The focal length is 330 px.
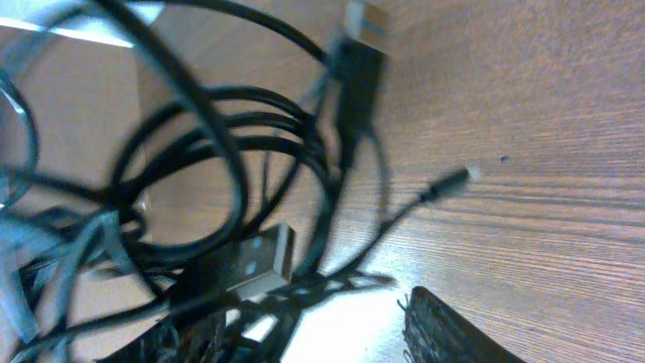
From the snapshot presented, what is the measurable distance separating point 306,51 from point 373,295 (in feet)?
0.884

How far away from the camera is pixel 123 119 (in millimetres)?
863

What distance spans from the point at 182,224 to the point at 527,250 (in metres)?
0.644

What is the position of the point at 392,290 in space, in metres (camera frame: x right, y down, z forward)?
(0.068, 0.103, 0.304)

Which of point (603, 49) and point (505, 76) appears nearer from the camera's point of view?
point (603, 49)

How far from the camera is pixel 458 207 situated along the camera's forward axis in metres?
0.252

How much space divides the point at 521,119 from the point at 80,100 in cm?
95.0

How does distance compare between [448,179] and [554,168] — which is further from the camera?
[448,179]

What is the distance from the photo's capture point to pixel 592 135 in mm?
190

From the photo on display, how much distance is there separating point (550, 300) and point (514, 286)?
0.071 ft

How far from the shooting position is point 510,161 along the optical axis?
0.222 meters

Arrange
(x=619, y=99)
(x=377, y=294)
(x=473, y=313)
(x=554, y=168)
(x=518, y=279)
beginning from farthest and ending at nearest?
(x=377, y=294) → (x=473, y=313) → (x=518, y=279) → (x=554, y=168) → (x=619, y=99)

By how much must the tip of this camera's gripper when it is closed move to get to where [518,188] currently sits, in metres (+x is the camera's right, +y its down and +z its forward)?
(0.135, -0.030, 0.125)

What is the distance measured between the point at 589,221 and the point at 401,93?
160mm

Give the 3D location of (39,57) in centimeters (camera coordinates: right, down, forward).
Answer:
(-65.4, -28.6, 75.8)

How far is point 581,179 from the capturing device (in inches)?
7.68

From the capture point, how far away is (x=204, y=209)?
1.978 ft

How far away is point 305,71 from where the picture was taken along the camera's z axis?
0.369 metres

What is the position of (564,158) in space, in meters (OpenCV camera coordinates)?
(0.152, -0.013, 0.200)

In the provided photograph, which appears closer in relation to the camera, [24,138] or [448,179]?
[448,179]

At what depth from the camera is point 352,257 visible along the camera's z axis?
0.339 meters

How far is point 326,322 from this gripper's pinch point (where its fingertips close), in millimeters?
310

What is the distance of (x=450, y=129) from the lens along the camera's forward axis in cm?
25.2

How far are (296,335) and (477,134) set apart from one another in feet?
1.081

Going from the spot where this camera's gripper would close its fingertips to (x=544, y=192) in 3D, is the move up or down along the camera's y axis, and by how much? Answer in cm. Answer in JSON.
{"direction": "up", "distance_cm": 2.7}

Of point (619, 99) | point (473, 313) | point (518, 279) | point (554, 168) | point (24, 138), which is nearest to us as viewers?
point (619, 99)

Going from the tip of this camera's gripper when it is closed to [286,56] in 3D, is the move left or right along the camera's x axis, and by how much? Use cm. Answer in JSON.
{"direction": "left", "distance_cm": 3.9}
